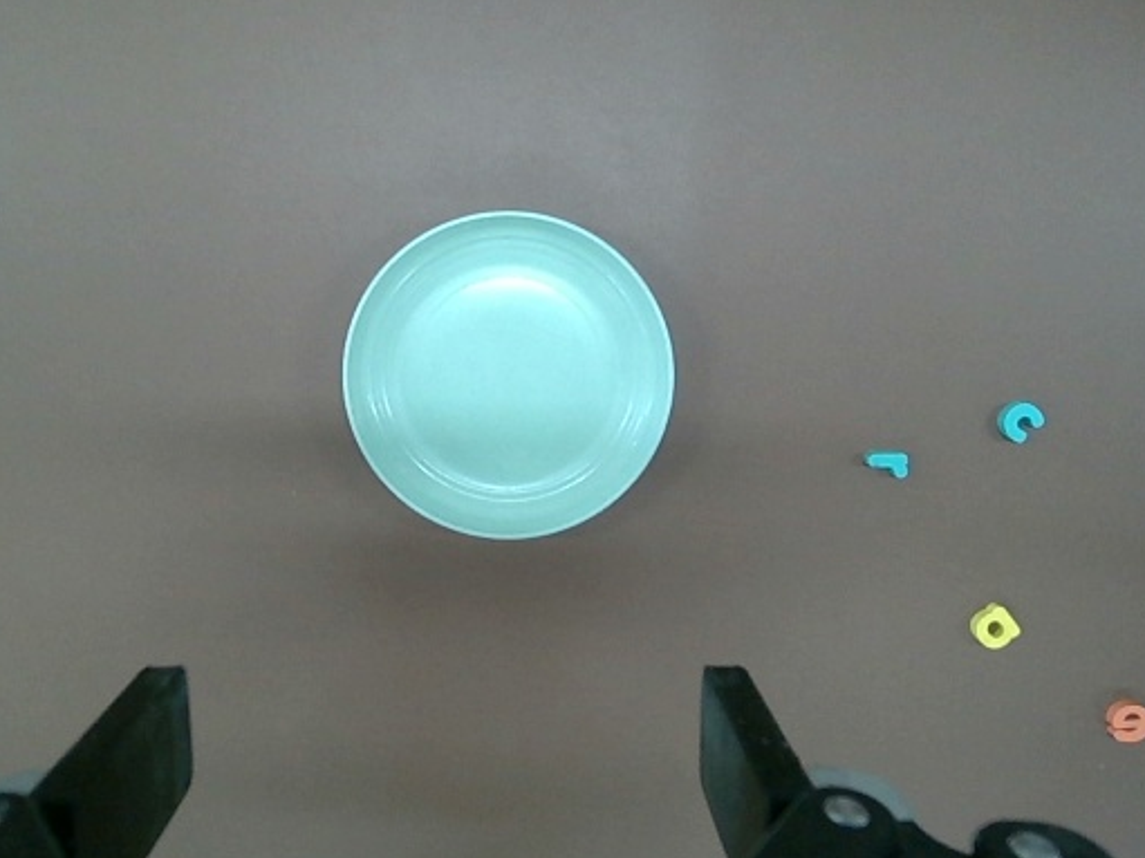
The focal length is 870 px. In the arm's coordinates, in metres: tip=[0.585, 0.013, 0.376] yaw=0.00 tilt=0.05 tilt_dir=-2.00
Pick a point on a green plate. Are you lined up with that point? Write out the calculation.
Green plate: at (509, 272)
Going straight down, the gripper lands at: (497, 378)
Gap right in the image ≈ 0.009 m
Gap up in the image ≈ 0.065 m
Image right, in the arm's axes = (cos(yaw), sin(yaw)) = (cos(0.00), sin(0.00)) = (1.000, 0.000)
Image up, in the arm's axes = (-sin(yaw), cos(yaw)) = (0.000, 1.000)
Move = gap right × image right + gap up × image up = 0.009 × (1.000, 0.000) + 0.065 × (0.000, 1.000) = (0.009, 0.065) m
Target = tip + move = (0.585, 0.013) + (0.009, 0.065) = (0.594, 0.078) m
Distance to move = √(0.009² + 0.065²) = 0.066 m
Lined up (within 0.02 m)? 0.066 ≥ 0.02, so no
